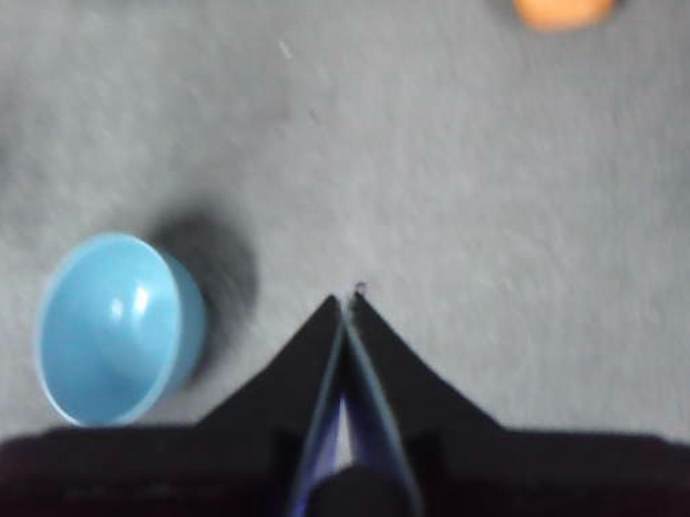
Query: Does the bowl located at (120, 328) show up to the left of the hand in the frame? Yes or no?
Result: Yes.
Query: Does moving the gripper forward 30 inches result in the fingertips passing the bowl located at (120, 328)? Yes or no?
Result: Yes.
